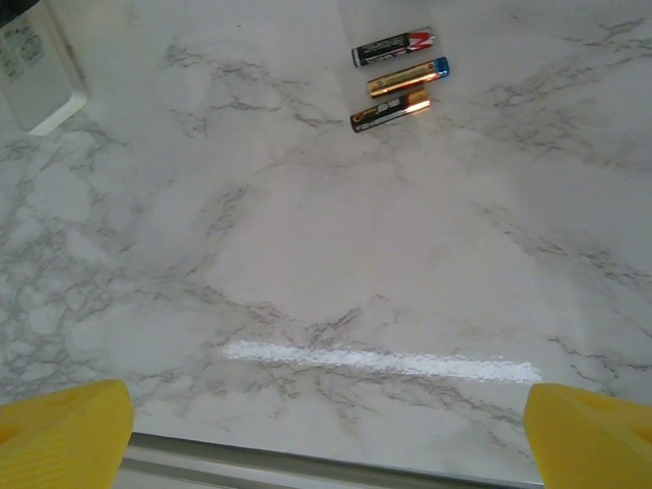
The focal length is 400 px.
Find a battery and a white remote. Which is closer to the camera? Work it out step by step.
Battery: pixel (405, 43), depth ~ 20.8 cm
White remote: pixel (42, 86), depth ~ 27.3 cm
Compare the depths: 20.8 < 27.3
Closer: battery
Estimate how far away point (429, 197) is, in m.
0.221
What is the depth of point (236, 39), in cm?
24.1
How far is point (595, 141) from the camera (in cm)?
19.7
